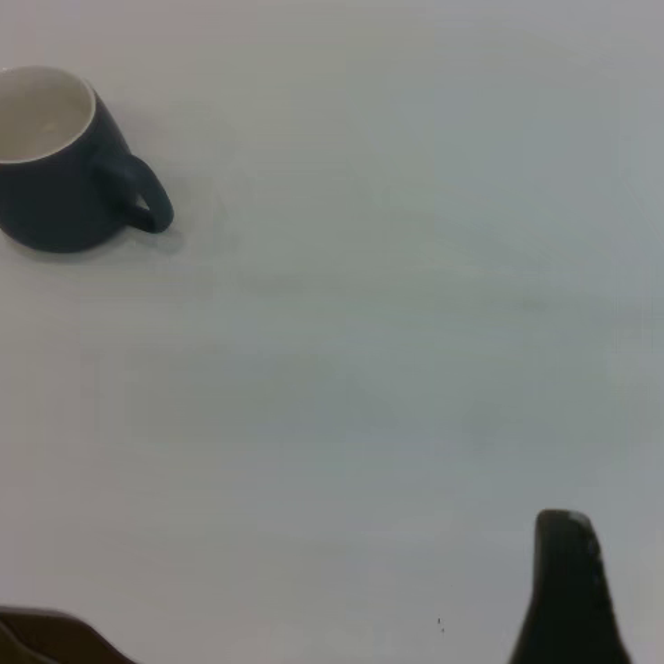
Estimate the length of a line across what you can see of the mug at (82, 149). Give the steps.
Real span ≈ 11.0 cm
Opposite edges: (82, 79), (82, 249)
Apparent span = 249 - 79 = 170 px
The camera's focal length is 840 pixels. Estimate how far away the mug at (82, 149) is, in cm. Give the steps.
Distance = focal length · real span / apparent span = 840 · 11.0 / 170 = 54.4 cm
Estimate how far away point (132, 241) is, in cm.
56.5
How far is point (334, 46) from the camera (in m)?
0.655
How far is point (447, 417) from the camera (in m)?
0.507
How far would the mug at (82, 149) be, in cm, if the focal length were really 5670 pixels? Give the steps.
Distance = focal length · real span / apparent span = 5670 · 11.0 / 170 = 366.9 cm
